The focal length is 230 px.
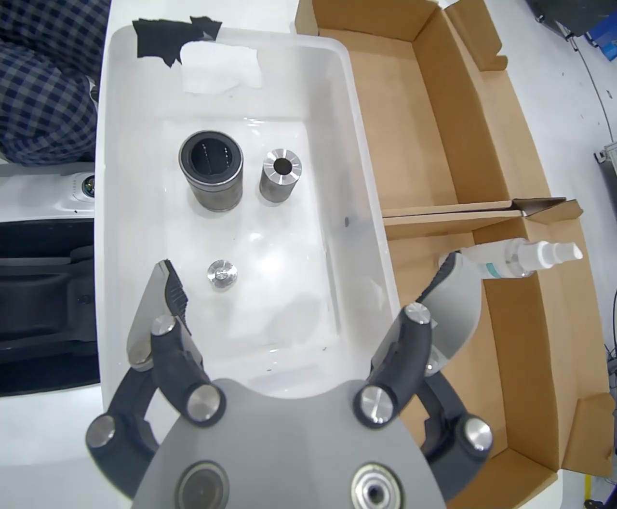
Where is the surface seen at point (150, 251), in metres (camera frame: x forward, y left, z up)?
(0.227, 0.145, -0.005)

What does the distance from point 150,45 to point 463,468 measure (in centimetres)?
30.5

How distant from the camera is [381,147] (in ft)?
1.018

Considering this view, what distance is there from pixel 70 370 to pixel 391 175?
667 millimetres

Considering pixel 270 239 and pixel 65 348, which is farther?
pixel 65 348

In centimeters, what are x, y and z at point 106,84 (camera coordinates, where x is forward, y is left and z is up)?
(15.6, 13.7, 11.8)

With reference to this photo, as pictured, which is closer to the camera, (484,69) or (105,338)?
(105,338)

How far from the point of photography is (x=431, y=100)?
1.127 feet

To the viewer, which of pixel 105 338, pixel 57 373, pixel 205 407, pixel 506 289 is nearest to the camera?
pixel 205 407

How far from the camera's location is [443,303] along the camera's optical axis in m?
0.087

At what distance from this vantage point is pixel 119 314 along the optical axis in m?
0.146

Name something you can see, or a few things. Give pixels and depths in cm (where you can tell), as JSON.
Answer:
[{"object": "large dark bearing sleeve", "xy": [212, 175]}, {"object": "smaller grey steel cylinder", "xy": [280, 175], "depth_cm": 22.1}, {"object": "small round metal cap", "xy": [221, 274]}]

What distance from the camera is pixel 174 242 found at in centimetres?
23.7

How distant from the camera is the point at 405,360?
0.072m

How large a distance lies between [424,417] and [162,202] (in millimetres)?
388

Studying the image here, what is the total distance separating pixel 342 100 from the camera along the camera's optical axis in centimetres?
20.9

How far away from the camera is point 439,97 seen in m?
0.330

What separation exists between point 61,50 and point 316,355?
637 mm
